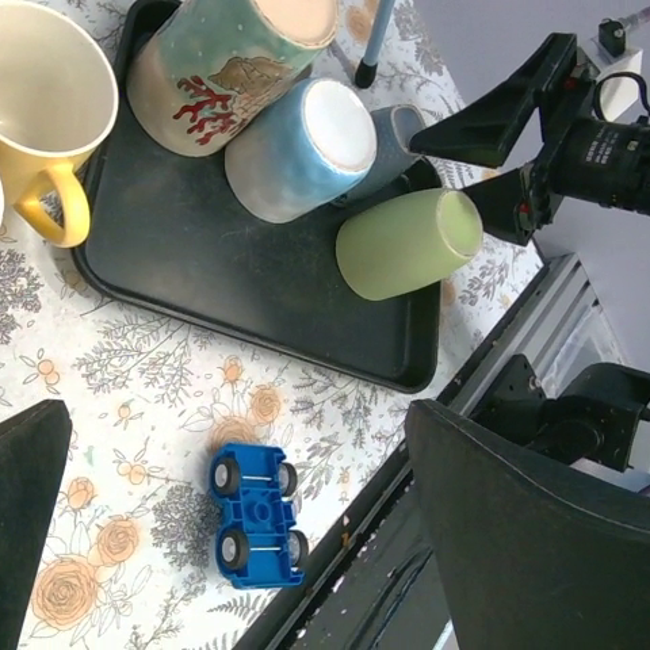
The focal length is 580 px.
length the green mug @ (412, 240) please
Use inches. Round it.
around 5 inches

width of the green mug @ (412, 240)? Use inches. Round it.
around 3 inches

Which has the larger depth value, the light blue mug @ (299, 156) or the yellow mug @ (29, 91)?
the light blue mug

What distance is the green mug @ (412, 240) from the camera at? Use inches. Round it.
around 18 inches

